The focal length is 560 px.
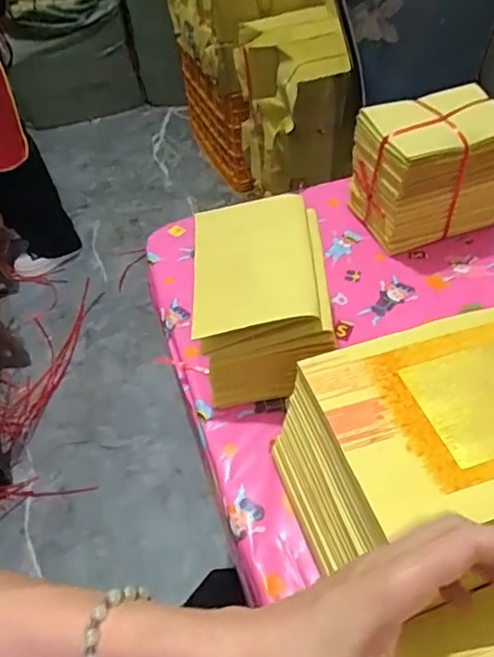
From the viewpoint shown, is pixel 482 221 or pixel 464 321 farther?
pixel 482 221

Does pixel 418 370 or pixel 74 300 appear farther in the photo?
pixel 74 300

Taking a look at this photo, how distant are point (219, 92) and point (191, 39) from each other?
25.3 centimetres

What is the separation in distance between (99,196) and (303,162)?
0.887 meters

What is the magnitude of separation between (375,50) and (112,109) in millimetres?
1566

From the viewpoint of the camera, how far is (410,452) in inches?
14.67

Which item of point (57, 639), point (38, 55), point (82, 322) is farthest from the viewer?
point (38, 55)

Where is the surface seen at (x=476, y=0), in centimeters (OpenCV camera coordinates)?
(50.4, -72.3, 119.1)

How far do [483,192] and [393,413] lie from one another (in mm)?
377

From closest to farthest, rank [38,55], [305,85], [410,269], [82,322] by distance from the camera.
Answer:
[410,269]
[305,85]
[82,322]
[38,55]

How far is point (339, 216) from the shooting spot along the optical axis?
2.422 ft

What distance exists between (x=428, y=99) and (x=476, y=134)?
0.087 meters

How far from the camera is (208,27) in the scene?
67.37 inches

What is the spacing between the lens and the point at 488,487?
0.352 metres

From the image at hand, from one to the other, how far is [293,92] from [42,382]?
1014 mm

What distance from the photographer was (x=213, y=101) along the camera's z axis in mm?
1926

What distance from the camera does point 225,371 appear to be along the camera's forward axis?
0.525m

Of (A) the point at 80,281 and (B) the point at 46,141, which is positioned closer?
(A) the point at 80,281

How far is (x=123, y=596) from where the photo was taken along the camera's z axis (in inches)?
11.96

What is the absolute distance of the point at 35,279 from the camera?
1.865 metres

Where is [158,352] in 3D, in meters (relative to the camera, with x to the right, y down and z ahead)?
(-0.243, 0.065, 1.560)

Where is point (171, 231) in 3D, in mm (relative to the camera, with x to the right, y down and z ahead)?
(-98, -126, 727)

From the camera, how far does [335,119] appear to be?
1.502 meters
